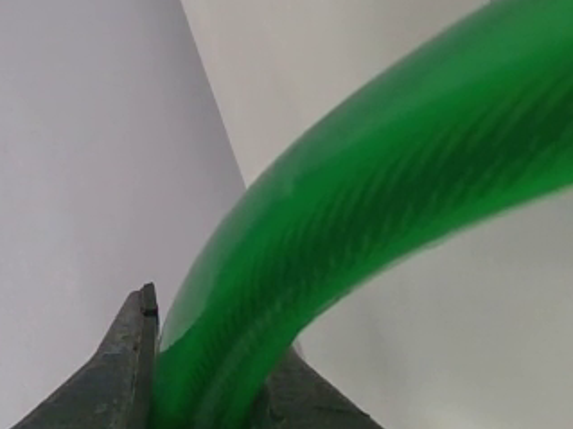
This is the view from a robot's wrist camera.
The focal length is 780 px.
From the viewpoint of this shot, is pixel (412, 402) under 100 cm away?
Answer: Yes.
Distance of pixel (52, 135) relative to pixel (412, 402)?
Answer: About 47.4 cm.
distance from camera to pixel (530, 245)?
Answer: About 38.9 cm.
What's the z-distance of pixel (225, 15) from the camera?
Answer: About 69.9 cm.
Need depth of pixel (511, 99) from the camera.
Answer: About 6.9 cm.
